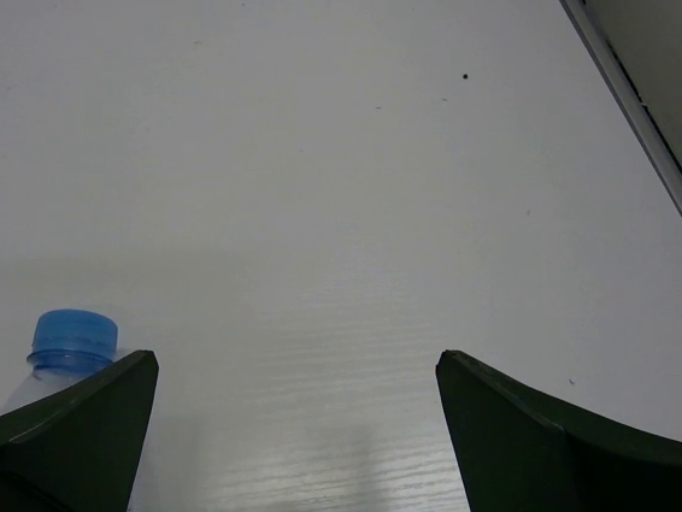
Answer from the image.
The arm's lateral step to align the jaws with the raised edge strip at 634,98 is 0.241 m right.
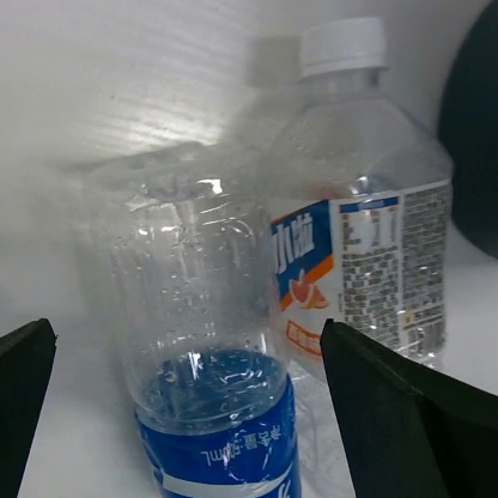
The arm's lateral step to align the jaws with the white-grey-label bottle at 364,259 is 0.061 m right.
